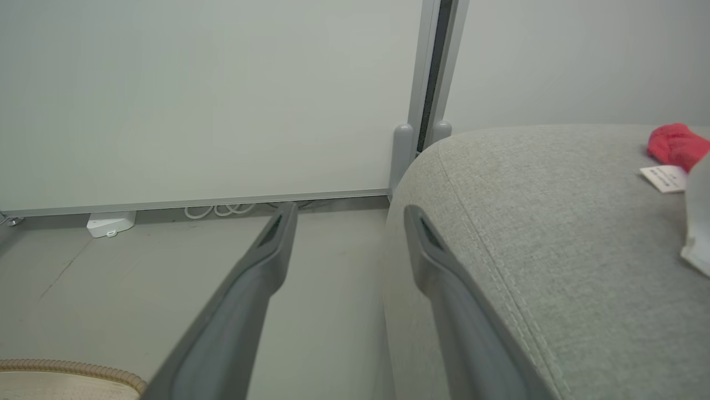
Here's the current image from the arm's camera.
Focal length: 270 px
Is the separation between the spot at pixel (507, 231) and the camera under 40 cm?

yes

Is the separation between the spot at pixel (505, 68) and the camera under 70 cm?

yes

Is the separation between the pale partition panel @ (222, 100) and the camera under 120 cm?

yes

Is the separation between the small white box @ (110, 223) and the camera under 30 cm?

no

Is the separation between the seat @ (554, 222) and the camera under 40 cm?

yes

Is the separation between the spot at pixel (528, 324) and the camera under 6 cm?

no

